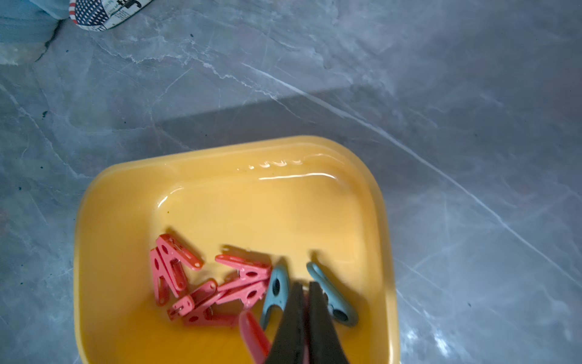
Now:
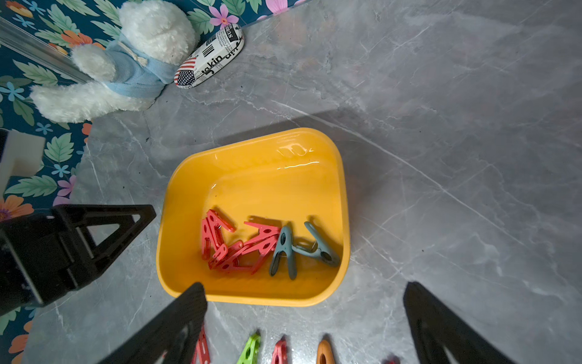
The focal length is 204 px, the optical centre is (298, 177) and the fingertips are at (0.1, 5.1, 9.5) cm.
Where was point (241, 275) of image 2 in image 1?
[218, 328]
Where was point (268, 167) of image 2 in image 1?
[247, 175]
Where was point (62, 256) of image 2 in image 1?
out of view
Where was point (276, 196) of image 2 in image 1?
[261, 219]
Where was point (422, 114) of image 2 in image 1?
[480, 107]
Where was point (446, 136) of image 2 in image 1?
[514, 145]
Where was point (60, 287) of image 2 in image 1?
out of view
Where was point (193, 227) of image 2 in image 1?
[138, 259]
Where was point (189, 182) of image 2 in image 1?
[122, 197]
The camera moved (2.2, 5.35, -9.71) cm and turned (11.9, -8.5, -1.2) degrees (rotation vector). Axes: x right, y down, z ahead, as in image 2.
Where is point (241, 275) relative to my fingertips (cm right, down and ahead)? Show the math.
Match in image 1: (218, 328)
Lens distortion: small
Without the rotation = (218, 328) rotated by (-11.9, 8.5, 1.2) degrees = (235, 394)
Disparity in y = 394 - 275 = 119 px
Pixels from centre = 394 - 177 = 217 px
Depth = (focal length · move down - pixels from centre · move ahead) / disparity = (204 · 5.35 - 217 · (-9.71)) / 119 = (1091.4 - (-2107.07)) / 119 = 3198.47 / 119 = 26.9 cm
Right of the camera ≈ -7.5 cm
Down from the camera ≈ 12.0 cm
Offset = (right, down, depth) - fingertips = (-7.5, 12.0, 26.9) - (0.1, 5.1, 9.5) = (-7.6, 6.9, 17.4) cm
Would the fingertips close on that exact spot? no
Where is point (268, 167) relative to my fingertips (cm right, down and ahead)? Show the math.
Match in image 1: (247, 175)
Lens distortion: small
Without the rotation = (247, 175) rotated by (-11.9, 8.5, 1.2) degrees = (277, 217)
Disparity in y = 217 - 167 = 50 px
Pixels from centre = 217 - 177 = 40 px
Depth = (focal length · move down - pixels from centre · move ahead) / disparity = (204 · 5.35 - 40 · (-9.71)) / 50 = (1091.4 - (-388.4)) / 50 = 1479.8 / 50 = 29.6 cm
Right of the camera = (x - centre x) · depth / focal length = (268 - 298) · 29.6 / 204 = -4.4 cm
Down from the camera = (y - centre y) · depth / focal length = (167 - 177) · 29.6 / 204 = -1.5 cm
Offset = (right, down, depth) - fingertips = (-4.4, -1.5, 29.6) - (0.1, 5.1, 9.5) = (-4.5, -6.6, 20.1) cm
Would the fingertips close on that exact spot? no
